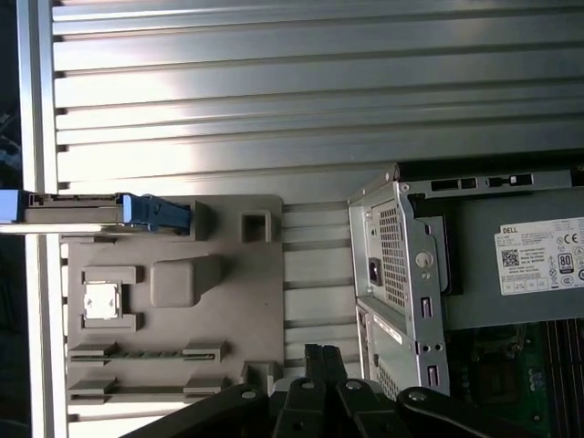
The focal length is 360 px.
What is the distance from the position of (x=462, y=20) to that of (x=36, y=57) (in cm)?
45.7

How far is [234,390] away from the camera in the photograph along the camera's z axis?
0.11 meters

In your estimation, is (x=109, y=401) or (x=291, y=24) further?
(x=291, y=24)

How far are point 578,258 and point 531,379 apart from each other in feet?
0.66

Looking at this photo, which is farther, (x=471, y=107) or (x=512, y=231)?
(x=471, y=107)

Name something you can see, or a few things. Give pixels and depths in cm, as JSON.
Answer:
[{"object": "disk", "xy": [74, 216], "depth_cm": 22.0}, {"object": "tabletop", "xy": [275, 109], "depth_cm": 37.9}, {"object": "grey plastic holder tray", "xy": [229, 302], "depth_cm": 36.5}]

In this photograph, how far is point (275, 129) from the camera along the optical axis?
37.9cm

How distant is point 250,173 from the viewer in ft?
1.24

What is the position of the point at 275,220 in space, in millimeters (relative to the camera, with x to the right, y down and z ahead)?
(-17, -3, 368)

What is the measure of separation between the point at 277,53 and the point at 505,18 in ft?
0.82

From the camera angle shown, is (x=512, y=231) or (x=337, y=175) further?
(x=337, y=175)

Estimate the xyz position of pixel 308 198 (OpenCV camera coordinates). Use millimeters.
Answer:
(18, -26, 376)

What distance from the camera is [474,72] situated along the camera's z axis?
0.38 meters

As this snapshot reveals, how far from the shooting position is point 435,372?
7.84 inches

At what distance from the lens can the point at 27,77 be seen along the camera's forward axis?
1.237 feet

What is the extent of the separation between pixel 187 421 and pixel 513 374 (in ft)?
1.22

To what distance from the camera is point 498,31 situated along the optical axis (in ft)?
1.26

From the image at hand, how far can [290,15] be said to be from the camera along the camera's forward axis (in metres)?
0.38
